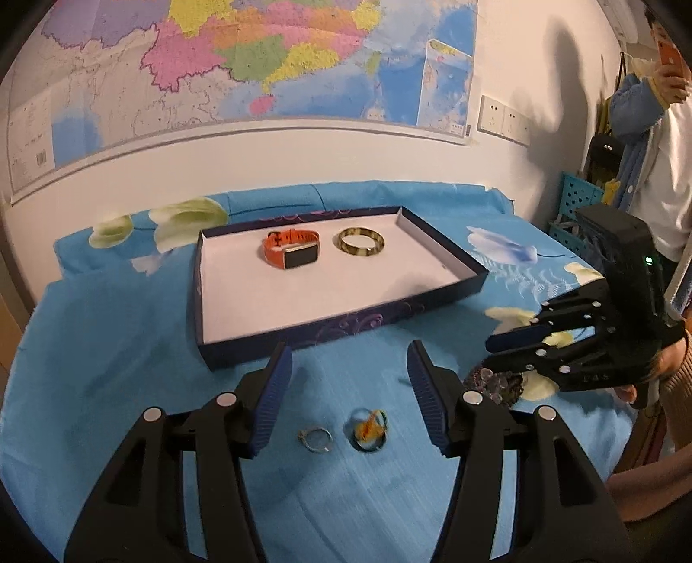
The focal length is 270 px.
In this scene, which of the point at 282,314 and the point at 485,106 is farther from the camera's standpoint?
the point at 485,106

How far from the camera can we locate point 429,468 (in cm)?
13.4

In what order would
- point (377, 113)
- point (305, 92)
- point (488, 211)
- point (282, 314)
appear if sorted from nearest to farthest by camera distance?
1. point (282, 314)
2. point (305, 92)
3. point (377, 113)
4. point (488, 211)

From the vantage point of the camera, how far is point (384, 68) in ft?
1.095

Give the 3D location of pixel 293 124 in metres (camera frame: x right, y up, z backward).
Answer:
(-0.082, 0.230, -0.343)

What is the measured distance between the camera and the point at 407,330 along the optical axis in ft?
0.774

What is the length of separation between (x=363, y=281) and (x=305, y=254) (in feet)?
0.230

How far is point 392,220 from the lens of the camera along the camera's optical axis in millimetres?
408

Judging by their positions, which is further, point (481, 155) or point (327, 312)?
point (481, 155)

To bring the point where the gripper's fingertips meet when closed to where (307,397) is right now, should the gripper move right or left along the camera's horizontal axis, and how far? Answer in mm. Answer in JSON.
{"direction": "left", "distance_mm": 29}

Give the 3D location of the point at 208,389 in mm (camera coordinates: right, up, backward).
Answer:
(-102, -81, -163)

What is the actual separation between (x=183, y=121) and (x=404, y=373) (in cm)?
40.6

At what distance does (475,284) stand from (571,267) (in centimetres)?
30.7

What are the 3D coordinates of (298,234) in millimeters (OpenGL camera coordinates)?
(-63, 56, -329)

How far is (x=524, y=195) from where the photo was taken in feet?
2.230

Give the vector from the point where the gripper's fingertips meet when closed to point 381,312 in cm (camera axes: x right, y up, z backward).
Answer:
(2.8, 0.7, -9.1)

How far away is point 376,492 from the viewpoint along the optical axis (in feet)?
0.397

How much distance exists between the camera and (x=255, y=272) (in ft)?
0.914

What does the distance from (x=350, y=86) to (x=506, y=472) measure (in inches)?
19.59

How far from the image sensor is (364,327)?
224 millimetres

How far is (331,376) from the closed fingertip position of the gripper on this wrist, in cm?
7.2

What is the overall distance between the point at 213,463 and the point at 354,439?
0.123 metres

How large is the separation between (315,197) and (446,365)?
12.28 inches

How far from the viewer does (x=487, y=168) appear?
55.6 centimetres

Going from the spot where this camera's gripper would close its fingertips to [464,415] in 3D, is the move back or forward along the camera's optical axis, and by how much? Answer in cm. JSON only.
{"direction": "back", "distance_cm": 6.0}

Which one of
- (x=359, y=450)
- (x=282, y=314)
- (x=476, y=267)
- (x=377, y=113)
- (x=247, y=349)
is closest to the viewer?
(x=359, y=450)
